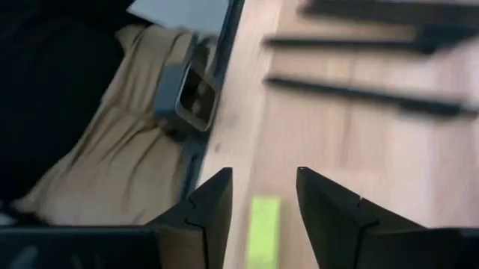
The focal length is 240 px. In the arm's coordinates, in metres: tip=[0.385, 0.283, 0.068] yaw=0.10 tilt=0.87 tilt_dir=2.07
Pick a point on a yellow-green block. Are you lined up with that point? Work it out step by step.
Yellow-green block: at (263, 232)
Where the gripper would land if lowered vertically: (299, 200)
Offset right in the image ≈ -0.024 m
Offset up in the image ≈ -0.021 m
Image right, in the arm's axes = (cos(yaw), sin(yaw)) = (cos(0.10), sin(0.10)) = (0.995, 0.100)
Image up, in the arm's axes = (-sin(yaw), cos(yaw)) = (-0.100, 0.995)
Move = offset right * image right + offset up * image up = -0.024 * (0.995, 0.100) + (-0.021) * (-0.100, 0.995) = (-0.022, -0.023) m
Target = tip + move = (0.385, 0.283) + (-0.022, -0.023) = (0.363, 0.260) m
Distance to move = sqrt((-0.022)^2 + (-0.023)^2) = 0.032 m
Lined up (within 0.02 m)? 0.032 >= 0.02, so no
